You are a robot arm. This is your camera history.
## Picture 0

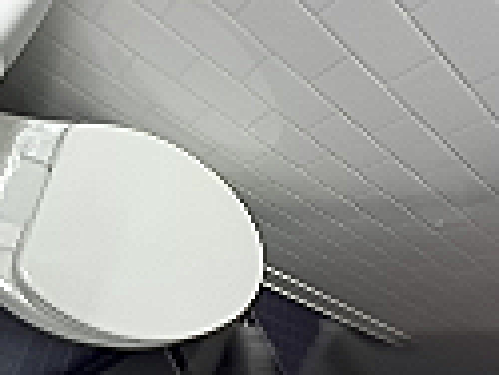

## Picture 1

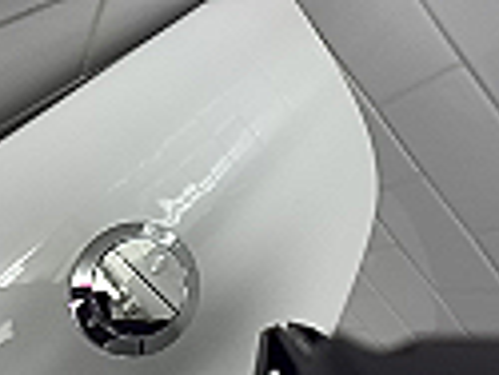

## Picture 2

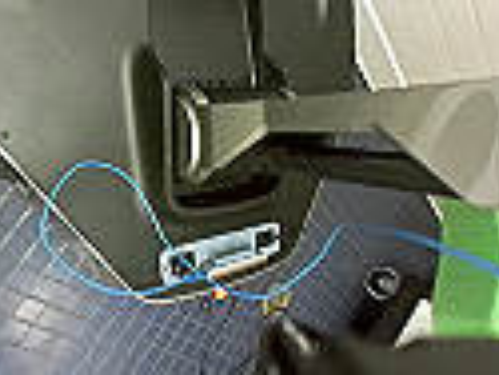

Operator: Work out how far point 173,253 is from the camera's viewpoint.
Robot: 48.8 cm
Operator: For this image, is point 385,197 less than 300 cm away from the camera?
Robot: yes
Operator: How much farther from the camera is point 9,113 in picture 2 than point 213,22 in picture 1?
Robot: 12.7 cm
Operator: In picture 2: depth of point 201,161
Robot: 41.6 cm
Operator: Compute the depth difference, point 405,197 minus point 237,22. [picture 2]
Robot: 100.2 cm
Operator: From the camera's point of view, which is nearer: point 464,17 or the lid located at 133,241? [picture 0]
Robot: point 464,17
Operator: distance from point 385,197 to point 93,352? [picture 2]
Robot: 118.3 cm
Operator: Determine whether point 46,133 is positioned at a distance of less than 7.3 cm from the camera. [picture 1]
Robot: no
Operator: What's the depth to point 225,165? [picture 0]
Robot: 79.0 cm
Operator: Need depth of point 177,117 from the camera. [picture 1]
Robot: 21.9 cm
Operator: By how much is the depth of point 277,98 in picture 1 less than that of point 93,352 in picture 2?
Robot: 53.7 cm
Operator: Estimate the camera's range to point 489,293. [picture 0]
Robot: 111.1 cm
